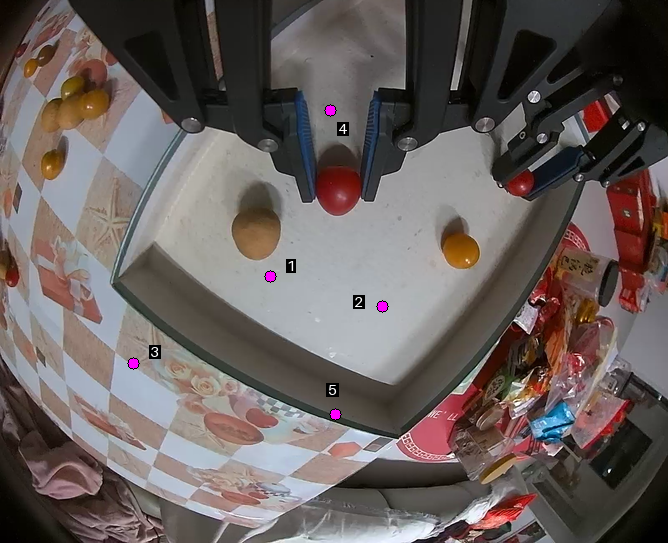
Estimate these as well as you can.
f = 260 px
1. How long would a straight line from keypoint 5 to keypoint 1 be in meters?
0.093 m
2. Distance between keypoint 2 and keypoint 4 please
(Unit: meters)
0.117 m
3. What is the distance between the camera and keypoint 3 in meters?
0.137 m
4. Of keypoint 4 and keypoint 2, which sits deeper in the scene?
Keypoint 2
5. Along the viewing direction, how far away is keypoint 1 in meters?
0.138 m
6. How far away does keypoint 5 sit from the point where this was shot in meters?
0.138 m
